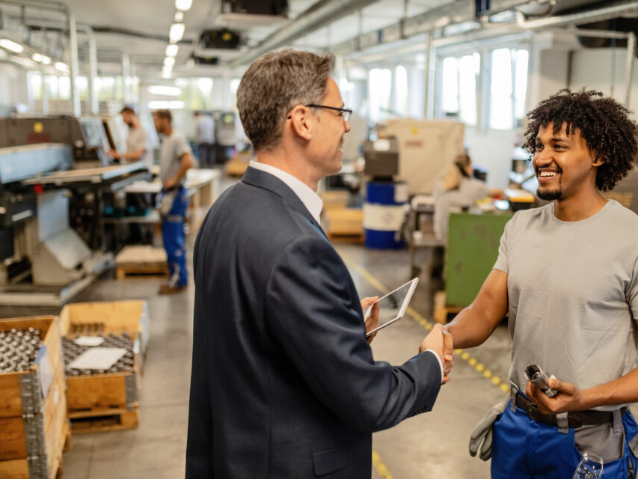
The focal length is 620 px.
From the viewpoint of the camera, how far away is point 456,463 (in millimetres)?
3375

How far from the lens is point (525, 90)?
1195 centimetres

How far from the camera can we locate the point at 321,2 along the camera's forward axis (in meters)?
8.89

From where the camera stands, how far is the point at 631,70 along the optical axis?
6.62 m

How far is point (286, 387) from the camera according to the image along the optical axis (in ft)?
4.18

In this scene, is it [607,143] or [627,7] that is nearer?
[607,143]

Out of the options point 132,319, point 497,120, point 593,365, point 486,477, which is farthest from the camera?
point 497,120

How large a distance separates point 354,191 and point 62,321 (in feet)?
26.6

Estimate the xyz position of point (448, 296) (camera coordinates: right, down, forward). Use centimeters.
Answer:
(116, 51, 552)

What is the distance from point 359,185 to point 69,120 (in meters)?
6.02

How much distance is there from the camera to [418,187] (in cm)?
884

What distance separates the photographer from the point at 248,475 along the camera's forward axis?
4.31 feet

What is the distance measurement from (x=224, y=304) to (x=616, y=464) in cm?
114

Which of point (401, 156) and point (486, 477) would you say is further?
point (401, 156)

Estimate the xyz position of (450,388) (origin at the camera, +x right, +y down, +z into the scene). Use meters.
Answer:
(0.92, 1.04, 4.31)

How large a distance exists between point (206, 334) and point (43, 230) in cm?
560

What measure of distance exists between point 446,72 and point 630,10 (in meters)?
11.2

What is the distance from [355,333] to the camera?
4.06 feet

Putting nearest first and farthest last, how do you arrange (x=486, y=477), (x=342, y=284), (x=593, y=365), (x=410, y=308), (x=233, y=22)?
(x=342, y=284) < (x=593, y=365) < (x=486, y=477) < (x=410, y=308) < (x=233, y=22)

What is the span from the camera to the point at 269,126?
131 cm

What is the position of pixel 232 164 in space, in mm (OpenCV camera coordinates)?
(-2439, -2134, 17629)

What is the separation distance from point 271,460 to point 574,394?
738 mm
